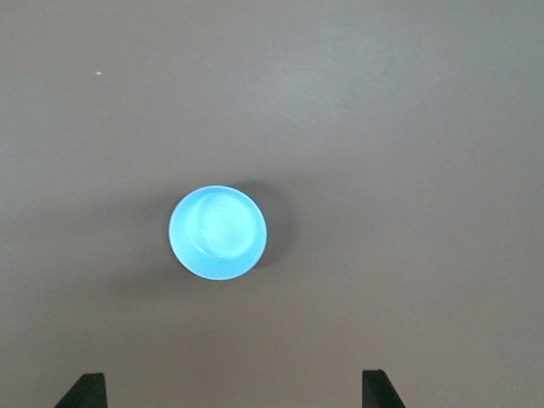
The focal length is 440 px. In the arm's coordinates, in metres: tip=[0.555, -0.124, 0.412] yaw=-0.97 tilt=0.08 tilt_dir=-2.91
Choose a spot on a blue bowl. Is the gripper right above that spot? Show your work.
Blue bowl: pixel (217, 227)
Where the gripper would land: (261, 205)
Offset right in the picture ~ -0.058 m
Offset up in the picture ~ -0.028 m
Picture right, in the arm's axes = (cos(yaw), sin(yaw)) = (cos(-0.97), sin(-0.97)) = (0.565, -0.825)
Picture up, in the arm's axes = (-sin(yaw), cos(yaw)) = (0.825, 0.565)
Move = offset right * picture right + offset up * picture up = -0.058 * (0.565, -0.825) + (-0.028) * (0.825, 0.565) = (-0.056, 0.032) m
Target = tip + move = (0.555, -0.124) + (-0.056, 0.032) = (0.499, -0.092) m
Distance to move = sqrt((-0.056)**2 + 0.032**2) = 0.064 m
Lined up (within 0.02 m)? 0.064 >= 0.02, so no
